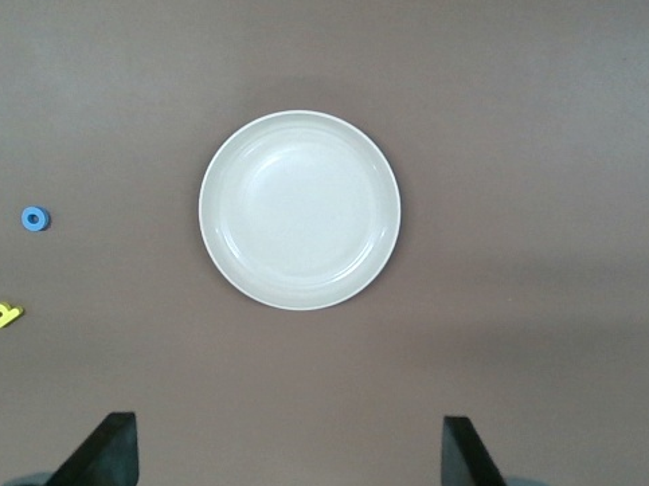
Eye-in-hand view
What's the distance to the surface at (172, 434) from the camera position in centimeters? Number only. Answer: 58.1
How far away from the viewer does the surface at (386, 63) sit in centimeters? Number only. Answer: 51.0
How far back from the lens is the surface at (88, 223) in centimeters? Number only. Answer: 54.1
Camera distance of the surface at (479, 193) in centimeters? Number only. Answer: 53.0
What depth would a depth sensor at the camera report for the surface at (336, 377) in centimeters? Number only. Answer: 56.6
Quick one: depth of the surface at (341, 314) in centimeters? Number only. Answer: 55.4
